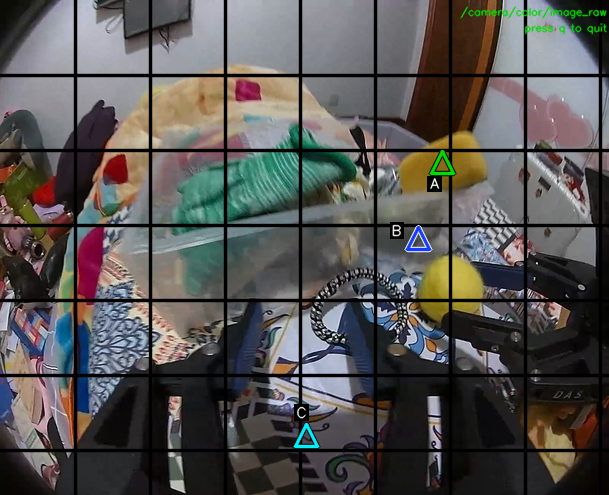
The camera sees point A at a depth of 13.1 cm.
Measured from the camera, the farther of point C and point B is point B.
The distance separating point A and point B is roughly 5.6 cm.
